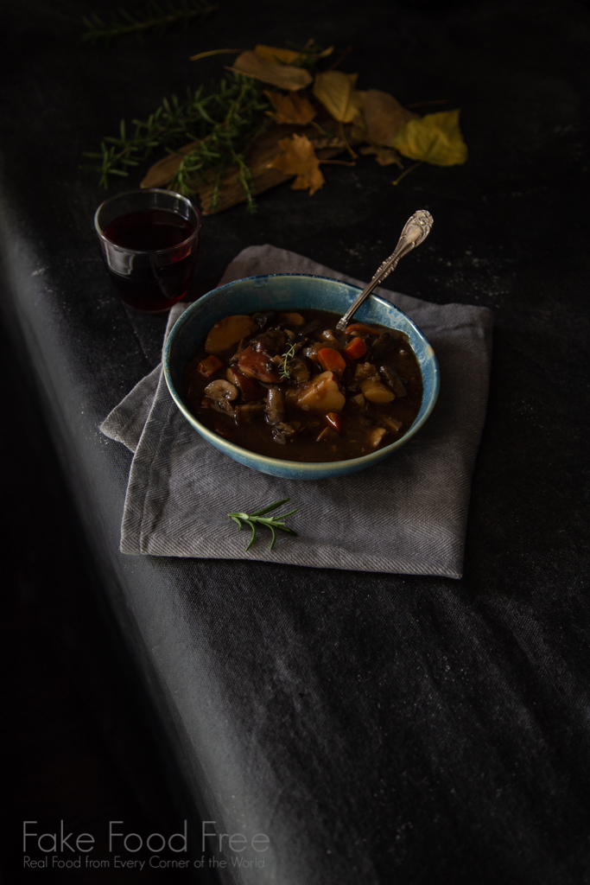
Say the depth of the silver spoon at (x=390, y=264).

roughly 23.2 inches

The folded cloth napkin at (x=329, y=511) — depth?

roughly 20.9 inches

How much is the width of the glass of red wine at (x=149, y=246)?

roughly 2.6 inches

Tell me how wide the blue ceramic bowl at (x=291, y=300) is.

roughly 6.8 inches

Please report the distance between the lens and the glass of red wine at (x=149, y=246).

roughly 25.1 inches

What's the actual width across the folded cloth napkin at (x=329, y=511)?

roughly 8.3 inches

For this image, determine the depth of the blue ceramic bowl at (x=291, y=300).

roughly 23.9 inches

